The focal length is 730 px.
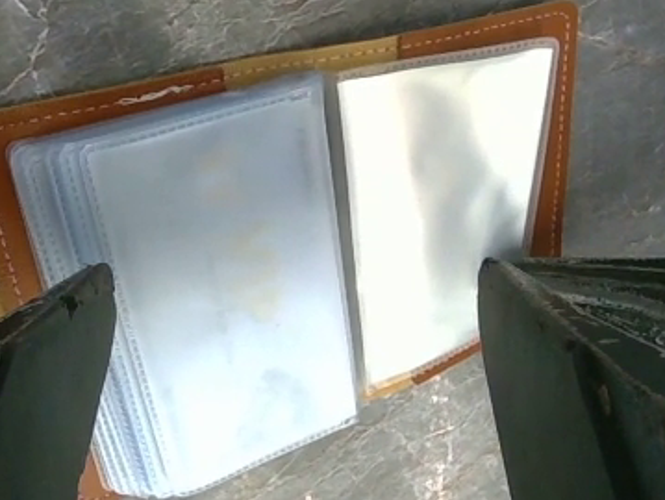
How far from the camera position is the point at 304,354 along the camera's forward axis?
0.186 m

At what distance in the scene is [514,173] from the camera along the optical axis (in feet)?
0.657

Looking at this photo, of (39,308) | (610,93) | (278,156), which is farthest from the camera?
(610,93)

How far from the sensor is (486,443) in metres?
0.257

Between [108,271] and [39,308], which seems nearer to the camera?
[39,308]

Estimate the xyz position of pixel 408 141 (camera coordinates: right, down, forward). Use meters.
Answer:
(0.019, -0.027, 0.179)

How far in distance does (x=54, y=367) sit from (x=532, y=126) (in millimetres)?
139

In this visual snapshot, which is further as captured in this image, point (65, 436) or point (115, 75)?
point (115, 75)

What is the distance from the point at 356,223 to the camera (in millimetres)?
182

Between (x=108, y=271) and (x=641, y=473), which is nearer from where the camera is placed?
(x=641, y=473)

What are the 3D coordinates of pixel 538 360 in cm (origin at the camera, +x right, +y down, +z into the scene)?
(3.2, 1.7, 11.5)

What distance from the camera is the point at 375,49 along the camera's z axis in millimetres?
176

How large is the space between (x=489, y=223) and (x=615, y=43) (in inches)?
2.69

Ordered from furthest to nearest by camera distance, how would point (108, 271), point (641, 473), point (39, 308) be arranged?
point (108, 271)
point (39, 308)
point (641, 473)

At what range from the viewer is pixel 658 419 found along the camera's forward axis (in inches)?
3.09

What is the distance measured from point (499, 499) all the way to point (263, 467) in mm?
102

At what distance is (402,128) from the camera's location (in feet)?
0.581

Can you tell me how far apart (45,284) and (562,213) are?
6.05 inches

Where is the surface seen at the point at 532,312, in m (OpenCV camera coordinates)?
(0.032, 0.010, 0.119)

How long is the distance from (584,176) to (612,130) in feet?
0.055

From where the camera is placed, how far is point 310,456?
0.729 ft

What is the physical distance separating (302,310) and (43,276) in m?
0.061

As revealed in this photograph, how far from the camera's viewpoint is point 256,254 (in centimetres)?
16.9
